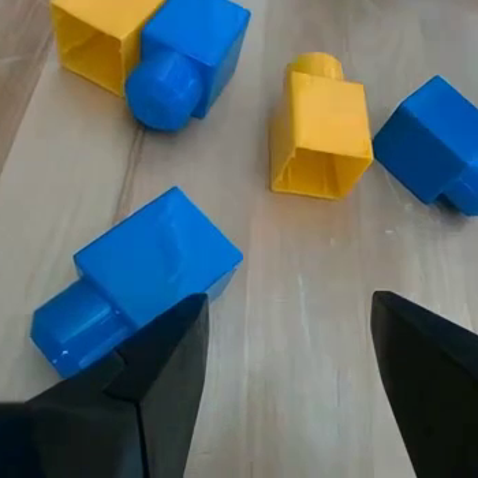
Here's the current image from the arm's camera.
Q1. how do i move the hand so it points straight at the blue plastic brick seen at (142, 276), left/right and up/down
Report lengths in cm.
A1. left by 4.0 / up by 0.1

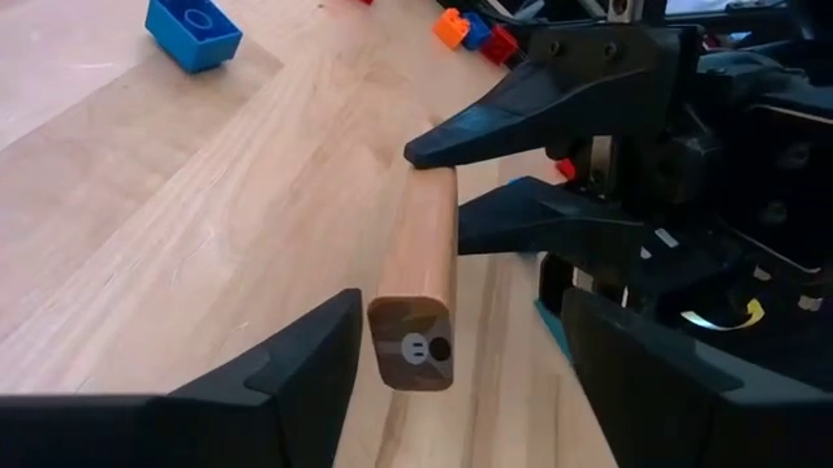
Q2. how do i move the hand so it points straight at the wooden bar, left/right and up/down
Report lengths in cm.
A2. left by 1.0 / up by 1.8

